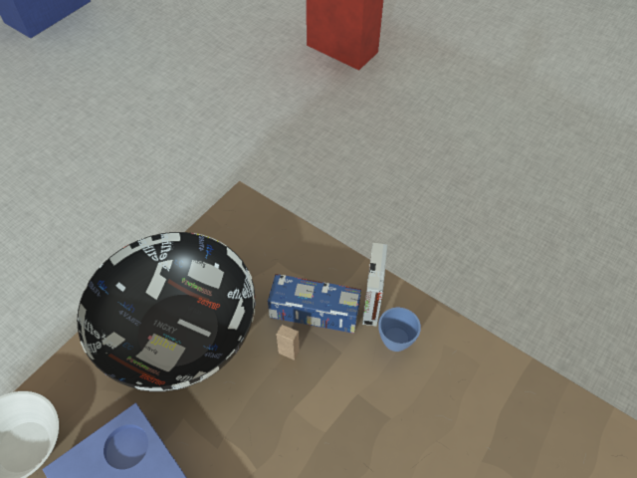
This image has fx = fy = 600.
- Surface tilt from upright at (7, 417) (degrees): 30 degrees
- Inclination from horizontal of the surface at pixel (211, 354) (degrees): 33 degrees
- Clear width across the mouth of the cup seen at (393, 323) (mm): 44 mm
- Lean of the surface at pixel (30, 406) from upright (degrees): 29 degrees
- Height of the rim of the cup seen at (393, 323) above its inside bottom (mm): 33 mm
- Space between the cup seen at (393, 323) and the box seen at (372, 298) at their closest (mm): 5 mm
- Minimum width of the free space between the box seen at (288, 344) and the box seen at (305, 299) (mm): 30 mm
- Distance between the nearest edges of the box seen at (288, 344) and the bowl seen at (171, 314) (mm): 29 mm
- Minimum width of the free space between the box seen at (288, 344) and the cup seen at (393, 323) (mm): 92 mm
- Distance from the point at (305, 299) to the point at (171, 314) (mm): 166 mm
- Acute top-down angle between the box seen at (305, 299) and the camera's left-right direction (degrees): 12 degrees
